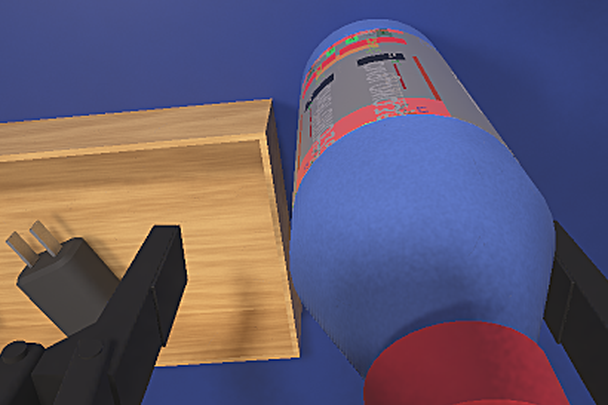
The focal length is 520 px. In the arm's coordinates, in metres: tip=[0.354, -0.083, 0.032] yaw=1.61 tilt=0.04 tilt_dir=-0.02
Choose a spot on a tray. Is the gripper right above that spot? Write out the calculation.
Tray: at (116, 226)
Spot straight below the gripper: (344, 160)
Error right in the picture ≈ -0.099 m
Error up in the picture ≈ -0.038 m
Picture right, in the arm's axes = (cos(yaw), sin(yaw)) = (cos(1.61), sin(1.61)) = (-0.039, 0.999)
Picture up, in the arm's axes = (-sin(yaw), cos(yaw)) = (-0.999, -0.039)
Move = error right × picture right + error up × picture up = -0.099 × (-0.039, 0.999) + (-0.038) × (-0.999, -0.039) = (0.042, -0.097) m
Target = tip + move = (0.354, -0.083) + (0.042, -0.097) = (0.396, -0.180) m
Length of the move = √(0.042² + (-0.097)²) = 0.106 m
Lined up (within 0.02 m)? 0.106 ≥ 0.02, so no
